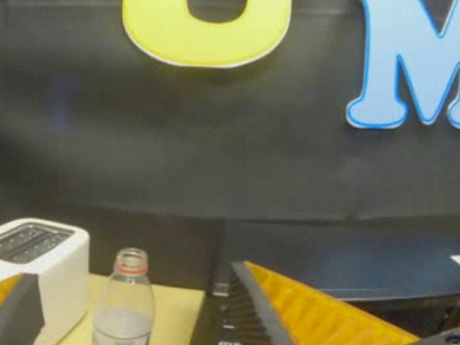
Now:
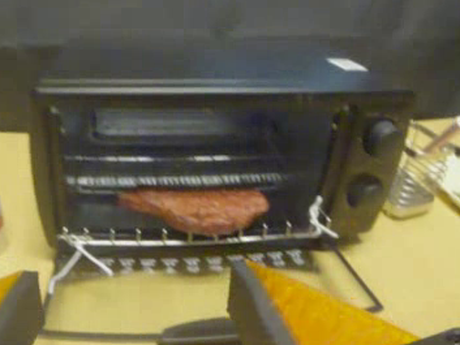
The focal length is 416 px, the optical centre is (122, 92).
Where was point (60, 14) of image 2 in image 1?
[210, 186]
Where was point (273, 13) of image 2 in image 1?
[403, 192]
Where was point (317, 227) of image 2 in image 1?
out of view
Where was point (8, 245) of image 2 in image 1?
out of view
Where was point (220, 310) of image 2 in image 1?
out of view
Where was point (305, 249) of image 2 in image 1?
out of view
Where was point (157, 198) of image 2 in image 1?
out of view
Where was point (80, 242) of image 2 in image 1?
out of view
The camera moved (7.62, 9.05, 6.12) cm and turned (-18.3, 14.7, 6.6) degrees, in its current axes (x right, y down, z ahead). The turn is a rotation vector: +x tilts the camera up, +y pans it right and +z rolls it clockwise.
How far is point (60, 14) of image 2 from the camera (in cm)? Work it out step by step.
Same point in image 1: (210, 186)
Lens distortion: too large to triangulate
Depth by eye ≈ 66.7 cm
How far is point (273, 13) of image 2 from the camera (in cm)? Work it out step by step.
Same point in image 1: (403, 192)
Lens distortion: too large to triangulate
Depth by eye ≈ 67.3 cm
